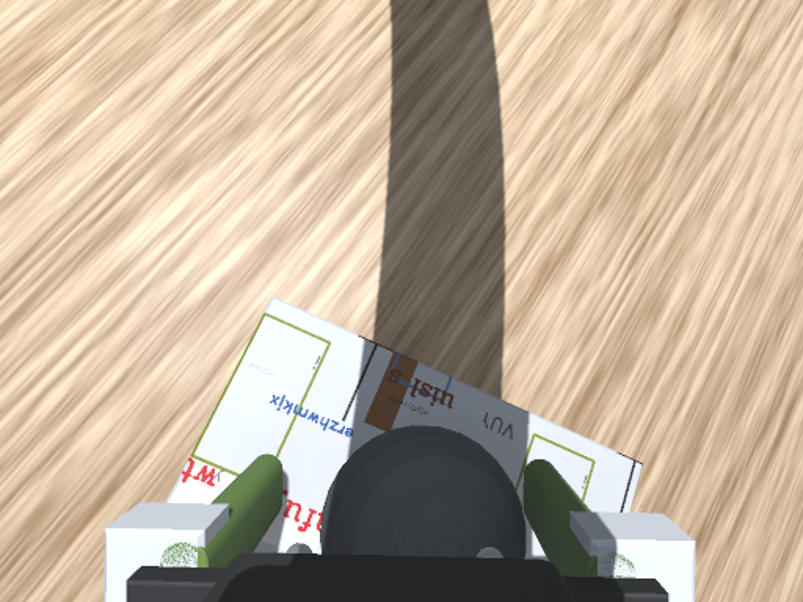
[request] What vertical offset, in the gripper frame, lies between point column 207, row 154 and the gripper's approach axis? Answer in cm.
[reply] up by 12.7 cm
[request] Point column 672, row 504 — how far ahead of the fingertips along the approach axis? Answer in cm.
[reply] approx. 10.3 cm
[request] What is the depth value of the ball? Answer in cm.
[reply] approx. 11.9 cm
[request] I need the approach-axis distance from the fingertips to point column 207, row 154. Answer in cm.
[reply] approx. 9.4 cm
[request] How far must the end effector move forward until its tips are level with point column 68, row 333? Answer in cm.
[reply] approx. 6.4 cm
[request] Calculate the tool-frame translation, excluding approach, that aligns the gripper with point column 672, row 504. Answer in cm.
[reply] right by 13.0 cm; down by 4.4 cm
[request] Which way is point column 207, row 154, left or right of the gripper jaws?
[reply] left
